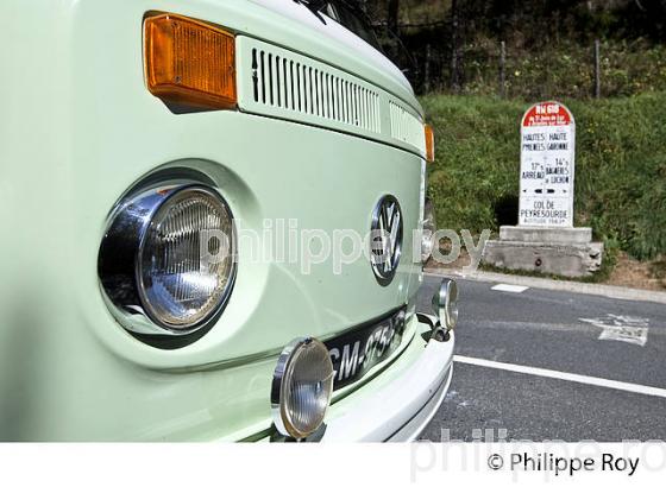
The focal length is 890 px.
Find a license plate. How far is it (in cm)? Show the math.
Location: (364, 348)
Edges: (333, 379), (403, 317)
Apparent span = sqrt((403 - 333)^2 + (379 - 317)^2) = 94 px
Physical span ≈ 15.8 cm
Depth = focal length * physical span / apparent span = 890 * 15.8 / 94 = 149.6 cm
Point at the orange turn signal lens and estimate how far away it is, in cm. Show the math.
Location: (189, 63)
Edges: (145, 20), (234, 106)
Apparent span = sqrt((234 - 145)^2 + (106 - 20)^2) = 124 px
Physical span ≈ 15.7 cm
Depth = focal length * physical span / apparent span = 890 * 15.7 / 124 = 112.7 cm
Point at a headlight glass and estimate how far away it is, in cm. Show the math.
Location: (169, 261)
Edges: (151, 343), (186, 183)
Apparent span = sqrt((186 - 151)^2 + (343 - 183)^2) = 164 px
Physical span ≈ 20.9 cm
Depth = focal length * physical span / apparent span = 890 * 20.9 / 164 = 113.4 cm
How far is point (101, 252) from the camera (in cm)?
107.2
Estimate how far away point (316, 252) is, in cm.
135.4
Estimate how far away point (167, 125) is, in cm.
111.8
